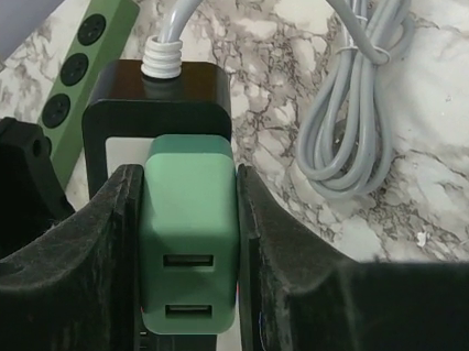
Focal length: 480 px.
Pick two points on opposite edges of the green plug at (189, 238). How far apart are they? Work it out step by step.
True size ≈ 5.3 cm
Endpoints: (189, 135), (189, 333)
Size in pixels = 333 − 135 = 198 px
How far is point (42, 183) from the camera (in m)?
0.213
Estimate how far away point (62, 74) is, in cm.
48.1
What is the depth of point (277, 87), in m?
0.383
